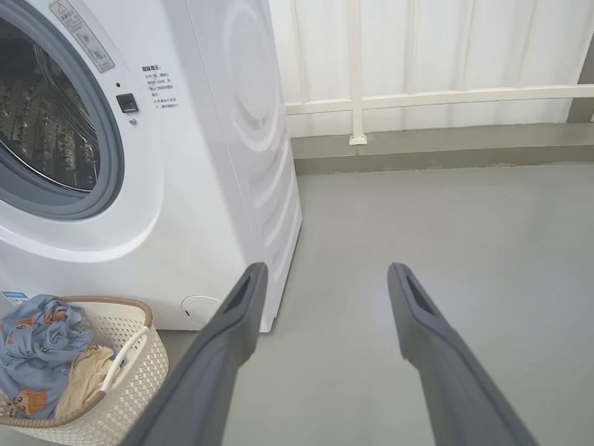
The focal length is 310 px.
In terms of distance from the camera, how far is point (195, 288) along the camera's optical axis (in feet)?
1.739

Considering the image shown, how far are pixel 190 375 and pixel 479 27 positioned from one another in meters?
1.202

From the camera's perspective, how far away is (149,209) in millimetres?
459

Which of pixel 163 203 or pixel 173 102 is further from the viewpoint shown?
pixel 163 203

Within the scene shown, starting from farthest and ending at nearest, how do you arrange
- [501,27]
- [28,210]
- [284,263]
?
[501,27], [284,263], [28,210]

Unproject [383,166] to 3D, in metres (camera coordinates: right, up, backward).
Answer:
(0.307, 0.201, -1.057)

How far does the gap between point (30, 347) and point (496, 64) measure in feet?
4.483

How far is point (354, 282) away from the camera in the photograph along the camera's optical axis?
0.669m

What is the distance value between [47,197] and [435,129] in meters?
1.202

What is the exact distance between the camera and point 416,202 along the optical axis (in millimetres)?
879

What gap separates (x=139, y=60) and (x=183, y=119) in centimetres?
7.1

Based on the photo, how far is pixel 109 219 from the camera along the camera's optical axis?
19.49 inches

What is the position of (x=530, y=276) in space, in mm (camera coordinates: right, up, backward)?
(480, -110, -589)

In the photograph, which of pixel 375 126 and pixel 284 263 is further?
pixel 375 126

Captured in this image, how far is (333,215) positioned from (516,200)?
51.0 centimetres

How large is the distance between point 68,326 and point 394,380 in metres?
0.567

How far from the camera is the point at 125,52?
1.068 ft

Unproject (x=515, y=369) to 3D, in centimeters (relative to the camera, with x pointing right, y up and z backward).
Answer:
(34.2, -23.1, -45.0)

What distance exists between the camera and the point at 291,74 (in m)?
1.075

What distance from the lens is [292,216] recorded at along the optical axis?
2.528 feet

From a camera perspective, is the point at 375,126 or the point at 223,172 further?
the point at 375,126

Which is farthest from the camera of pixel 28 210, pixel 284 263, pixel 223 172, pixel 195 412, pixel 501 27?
pixel 501 27

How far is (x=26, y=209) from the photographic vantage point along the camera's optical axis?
511 millimetres
